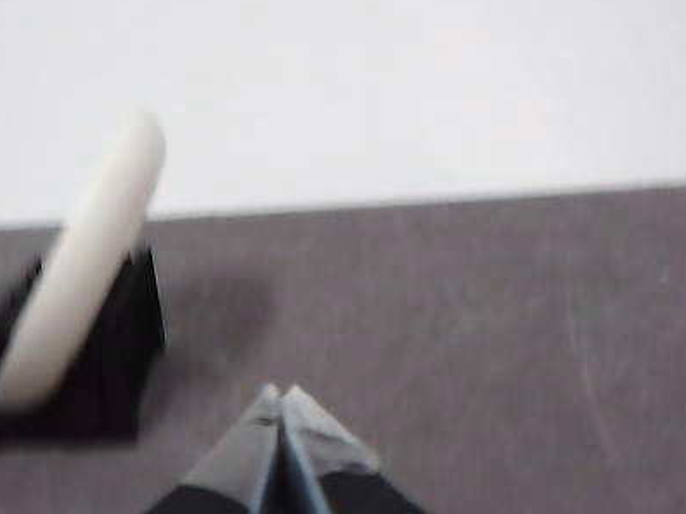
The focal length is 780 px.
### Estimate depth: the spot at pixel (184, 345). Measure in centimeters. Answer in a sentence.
The spot at pixel (184, 345) has a depth from the camera of 54.9 centimeters.

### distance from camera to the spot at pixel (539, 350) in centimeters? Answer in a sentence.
From the look of it, the spot at pixel (539, 350) is 52.5 centimeters from the camera.

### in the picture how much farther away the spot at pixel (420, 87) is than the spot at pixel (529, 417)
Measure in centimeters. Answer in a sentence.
Taking the spot at pixel (529, 417) as the reference, the spot at pixel (420, 87) is farther away by 32.5 centimeters.

